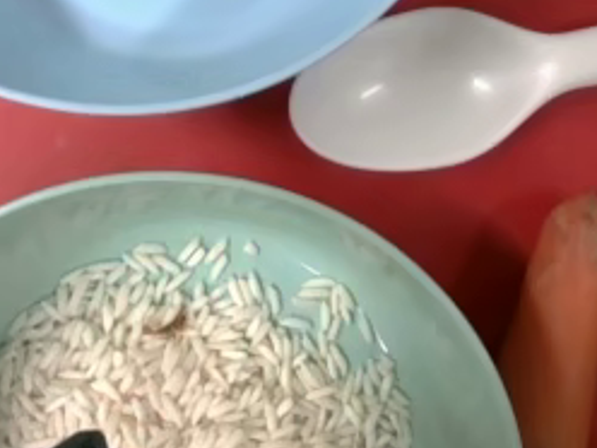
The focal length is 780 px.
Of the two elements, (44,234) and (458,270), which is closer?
(44,234)

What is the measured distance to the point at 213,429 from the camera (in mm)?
166

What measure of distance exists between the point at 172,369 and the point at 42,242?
0.038 meters

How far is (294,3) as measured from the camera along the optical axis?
0.155 metres

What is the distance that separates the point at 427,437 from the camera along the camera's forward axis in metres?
0.155

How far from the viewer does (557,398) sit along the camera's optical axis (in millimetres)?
160

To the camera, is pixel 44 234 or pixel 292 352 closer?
pixel 44 234

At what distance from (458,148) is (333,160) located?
0.027m

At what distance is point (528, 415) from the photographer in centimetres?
16.1

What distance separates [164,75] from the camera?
145 mm

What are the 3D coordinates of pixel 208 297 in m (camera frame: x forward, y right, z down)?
(0.162, -0.018, 0.015)

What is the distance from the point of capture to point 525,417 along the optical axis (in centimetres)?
16.1

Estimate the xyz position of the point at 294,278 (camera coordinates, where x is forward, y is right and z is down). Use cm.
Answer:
(16.1, 0.0, 1.1)

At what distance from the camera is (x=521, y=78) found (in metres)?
0.159

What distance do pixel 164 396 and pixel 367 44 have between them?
83mm

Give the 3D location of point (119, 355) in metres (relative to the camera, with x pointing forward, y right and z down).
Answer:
(0.164, -0.035, 0.026)

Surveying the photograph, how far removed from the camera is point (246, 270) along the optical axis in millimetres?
161

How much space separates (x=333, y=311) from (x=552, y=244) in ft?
0.164

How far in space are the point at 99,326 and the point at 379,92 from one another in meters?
0.073

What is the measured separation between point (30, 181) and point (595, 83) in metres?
0.123
